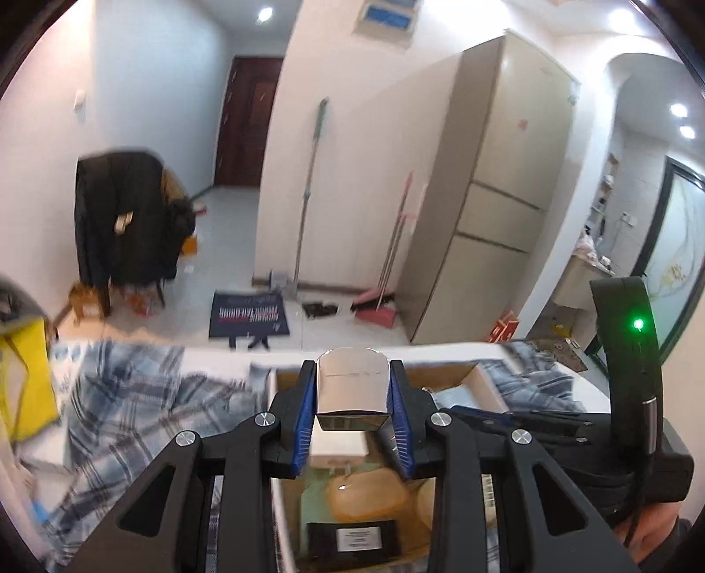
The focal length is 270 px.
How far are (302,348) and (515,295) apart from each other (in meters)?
1.401

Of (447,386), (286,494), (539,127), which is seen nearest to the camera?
(286,494)

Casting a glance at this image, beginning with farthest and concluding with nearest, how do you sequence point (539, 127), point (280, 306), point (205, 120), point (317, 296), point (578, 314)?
point (205, 120), point (578, 314), point (317, 296), point (280, 306), point (539, 127)

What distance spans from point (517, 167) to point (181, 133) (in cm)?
306.7

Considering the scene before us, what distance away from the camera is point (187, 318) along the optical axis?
4.193 ft

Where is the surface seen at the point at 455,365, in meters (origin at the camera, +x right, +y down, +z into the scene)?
(0.118, 0.077, 0.288)

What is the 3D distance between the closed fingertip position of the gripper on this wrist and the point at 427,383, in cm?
19.4

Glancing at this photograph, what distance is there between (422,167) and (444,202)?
312 mm

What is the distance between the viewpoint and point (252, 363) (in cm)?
28.9

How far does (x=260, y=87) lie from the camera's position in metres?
2.798

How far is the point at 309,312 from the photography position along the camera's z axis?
1566 millimetres

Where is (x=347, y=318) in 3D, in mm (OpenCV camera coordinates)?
(-27, 125, 1596)

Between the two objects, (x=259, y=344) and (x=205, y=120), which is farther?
(x=205, y=120)

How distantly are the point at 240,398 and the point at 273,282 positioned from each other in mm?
1483

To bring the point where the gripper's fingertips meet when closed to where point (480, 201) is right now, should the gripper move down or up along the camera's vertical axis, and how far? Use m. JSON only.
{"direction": "up", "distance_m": 0.460}

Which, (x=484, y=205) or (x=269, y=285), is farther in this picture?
(x=269, y=285)

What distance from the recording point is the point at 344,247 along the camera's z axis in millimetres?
1615

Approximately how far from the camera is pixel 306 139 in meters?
1.243

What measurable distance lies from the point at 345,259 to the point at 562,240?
1.400 meters

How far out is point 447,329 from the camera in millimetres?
1453

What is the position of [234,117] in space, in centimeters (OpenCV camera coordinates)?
(-168.9, -259.6, 299.2)

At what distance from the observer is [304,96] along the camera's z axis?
1.108 metres

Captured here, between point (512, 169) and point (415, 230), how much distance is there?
71.5 cm

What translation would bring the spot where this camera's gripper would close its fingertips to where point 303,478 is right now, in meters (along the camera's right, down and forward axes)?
(-0.040, 0.115, 0.055)

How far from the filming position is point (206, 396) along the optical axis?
21.7 centimetres

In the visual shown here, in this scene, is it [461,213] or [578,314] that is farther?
[578,314]

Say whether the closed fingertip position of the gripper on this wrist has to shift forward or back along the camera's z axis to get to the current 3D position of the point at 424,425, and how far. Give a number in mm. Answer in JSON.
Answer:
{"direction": "back", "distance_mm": 57}
